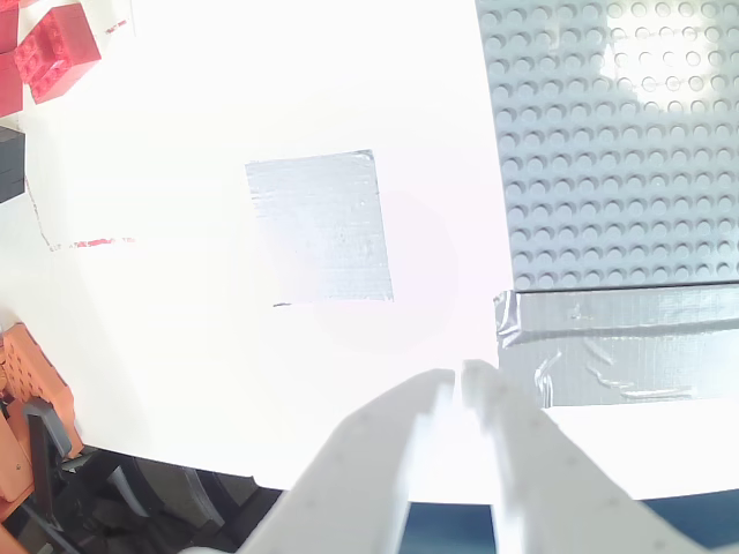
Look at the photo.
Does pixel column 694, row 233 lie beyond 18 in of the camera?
no
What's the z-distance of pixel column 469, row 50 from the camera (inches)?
Around 8 in.
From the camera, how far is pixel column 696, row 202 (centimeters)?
The camera is 18 cm from pixel column 696, row 202.
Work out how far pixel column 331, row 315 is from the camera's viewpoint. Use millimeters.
Its depth is about 243 mm.
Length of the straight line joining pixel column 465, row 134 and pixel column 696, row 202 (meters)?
That's roughly 0.08 m.
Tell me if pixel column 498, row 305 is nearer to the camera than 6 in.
no
